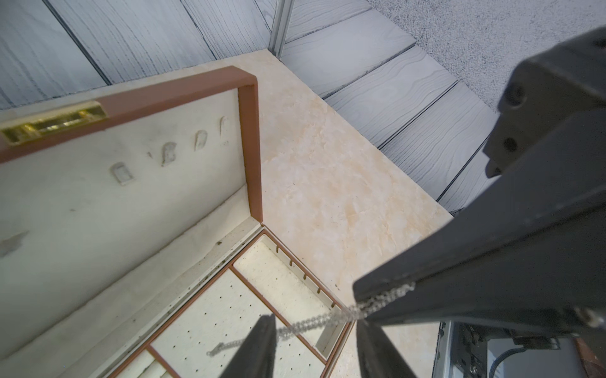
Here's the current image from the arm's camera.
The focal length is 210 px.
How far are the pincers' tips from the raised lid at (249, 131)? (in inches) 5.8
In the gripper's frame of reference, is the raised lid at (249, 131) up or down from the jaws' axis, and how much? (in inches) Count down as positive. -2.1
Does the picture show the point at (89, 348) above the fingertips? no
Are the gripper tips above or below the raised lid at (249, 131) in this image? below
